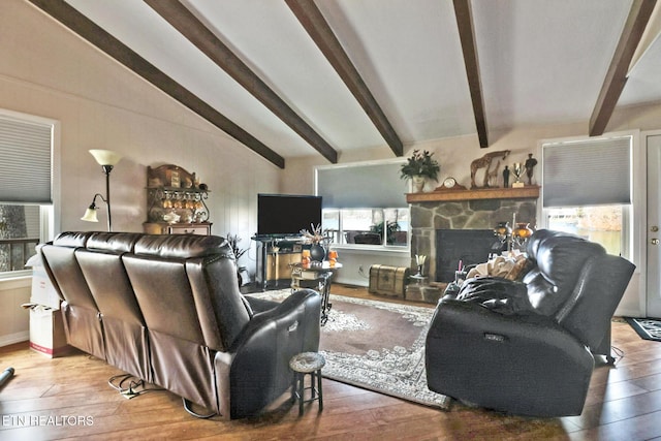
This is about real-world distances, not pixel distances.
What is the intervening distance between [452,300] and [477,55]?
2636 mm

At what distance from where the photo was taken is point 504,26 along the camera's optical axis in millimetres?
2959

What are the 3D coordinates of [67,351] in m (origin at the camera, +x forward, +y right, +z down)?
(2.89, -2.38, 1.19)

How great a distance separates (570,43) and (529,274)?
7.51ft

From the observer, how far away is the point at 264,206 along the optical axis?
18.1 ft

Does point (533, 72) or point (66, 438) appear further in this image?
point (533, 72)

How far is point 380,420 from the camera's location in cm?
195

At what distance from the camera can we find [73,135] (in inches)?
144

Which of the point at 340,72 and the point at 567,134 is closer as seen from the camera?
the point at 340,72

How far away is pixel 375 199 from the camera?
5668 mm

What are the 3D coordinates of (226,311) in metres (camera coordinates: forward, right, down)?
(1.71, -0.56, 0.49)

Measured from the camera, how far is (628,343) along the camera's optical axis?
3.14 m

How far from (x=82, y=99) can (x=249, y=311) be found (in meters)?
3.56

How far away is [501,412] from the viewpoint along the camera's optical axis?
203 centimetres

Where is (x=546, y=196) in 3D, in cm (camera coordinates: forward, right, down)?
(441, 298, -33)

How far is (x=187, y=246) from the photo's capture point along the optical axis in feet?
5.61

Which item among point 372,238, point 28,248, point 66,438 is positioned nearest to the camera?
point 66,438

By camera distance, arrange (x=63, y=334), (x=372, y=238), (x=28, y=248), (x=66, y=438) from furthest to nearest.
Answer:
(x=372, y=238)
(x=28, y=248)
(x=63, y=334)
(x=66, y=438)

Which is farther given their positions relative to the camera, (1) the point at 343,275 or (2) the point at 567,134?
(1) the point at 343,275

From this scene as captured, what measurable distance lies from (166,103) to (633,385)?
5.88 m

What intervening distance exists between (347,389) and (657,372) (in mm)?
2485

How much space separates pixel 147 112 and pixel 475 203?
4.83 meters

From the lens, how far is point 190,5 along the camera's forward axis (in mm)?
3230
